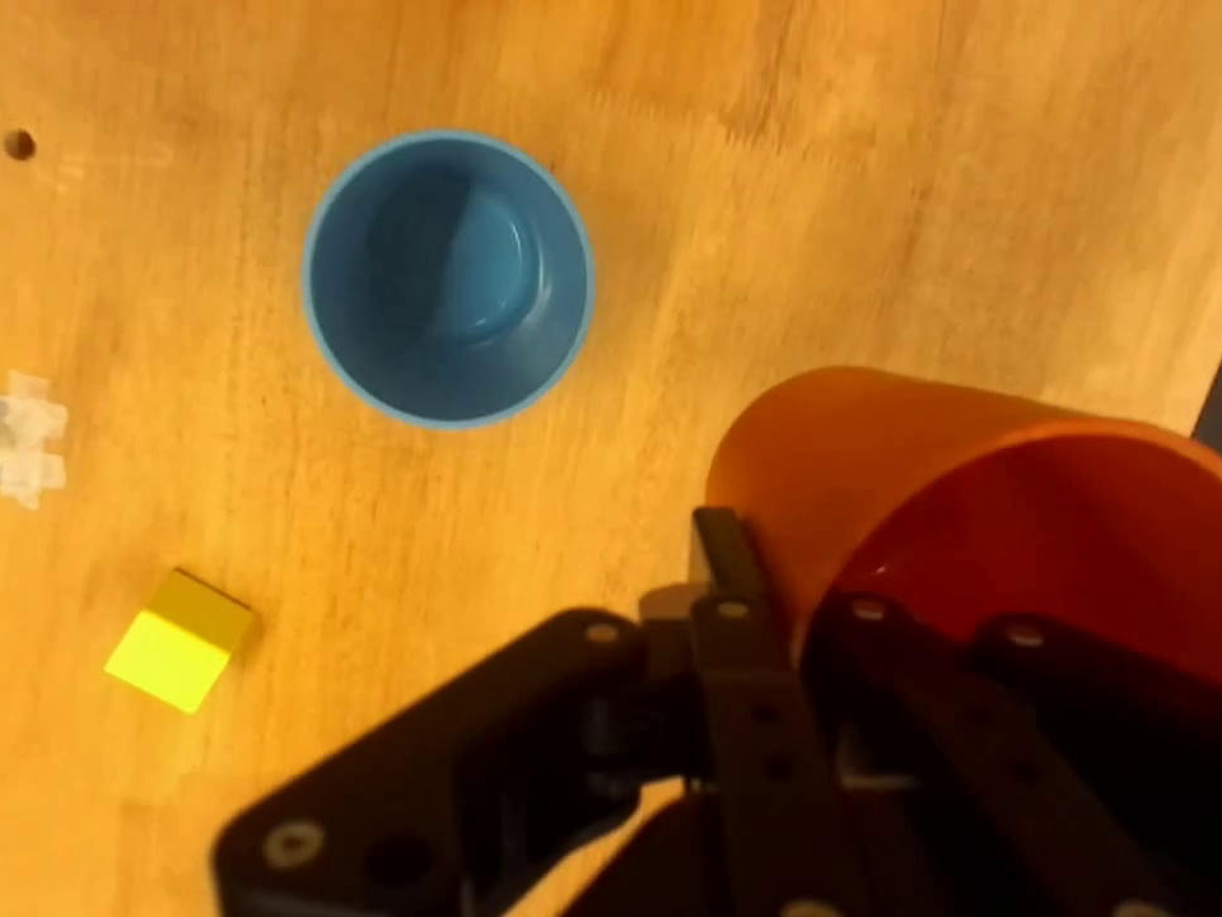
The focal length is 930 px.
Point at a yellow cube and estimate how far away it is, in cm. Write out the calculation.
Position in the image: (168, 660)
Edges: (138, 616), (223, 668)
Size in pixels = sqrt((223 - 138)**2 + (668 - 616)**2) = 100 px
True size ~ 3.4 cm
Distance = focal length * true size / size in pixels = 930 * 3.4 / 100 = 31.6 cm
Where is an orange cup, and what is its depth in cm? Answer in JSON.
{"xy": [966, 501], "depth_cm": 20.2}
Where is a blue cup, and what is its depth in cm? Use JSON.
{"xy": [446, 259], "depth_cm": 32.2}
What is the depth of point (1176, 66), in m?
0.334
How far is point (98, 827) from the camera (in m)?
0.377
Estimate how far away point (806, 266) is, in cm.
34.0
